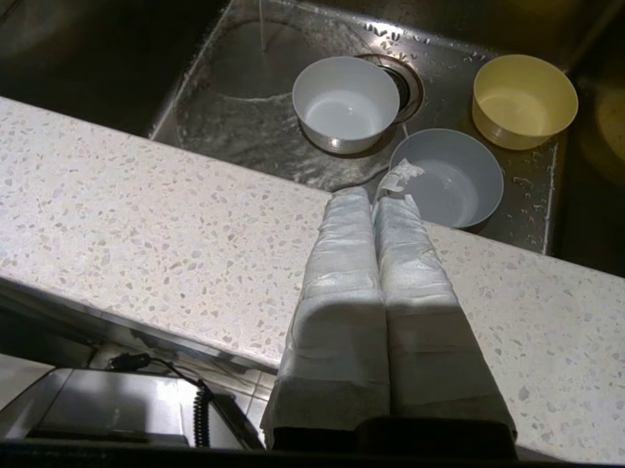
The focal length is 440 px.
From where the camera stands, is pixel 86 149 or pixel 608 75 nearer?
pixel 86 149

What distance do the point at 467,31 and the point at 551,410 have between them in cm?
50.1

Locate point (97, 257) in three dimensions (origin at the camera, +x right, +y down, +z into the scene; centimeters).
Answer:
(-11.0, 1.2, 22.9)

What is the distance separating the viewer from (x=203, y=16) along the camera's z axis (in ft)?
1.860

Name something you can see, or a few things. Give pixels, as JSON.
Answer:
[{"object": "strainer drain", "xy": [405, 86]}]

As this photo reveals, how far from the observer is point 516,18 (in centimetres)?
52.0

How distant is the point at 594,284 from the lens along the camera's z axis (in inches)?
8.94

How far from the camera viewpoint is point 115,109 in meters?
0.457

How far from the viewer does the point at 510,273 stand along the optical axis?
0.229 metres

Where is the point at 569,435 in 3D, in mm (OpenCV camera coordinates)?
(117, 92, 196)

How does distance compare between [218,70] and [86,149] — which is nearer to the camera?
[86,149]

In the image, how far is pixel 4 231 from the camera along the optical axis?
23.3 centimetres

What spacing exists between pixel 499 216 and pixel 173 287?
0.395 metres

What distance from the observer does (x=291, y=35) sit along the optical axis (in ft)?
1.891

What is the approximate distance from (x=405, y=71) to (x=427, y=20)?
0.078 m

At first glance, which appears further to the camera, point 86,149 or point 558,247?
point 558,247

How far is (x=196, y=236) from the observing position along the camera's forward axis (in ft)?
0.768

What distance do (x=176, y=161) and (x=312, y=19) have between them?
42.7 centimetres
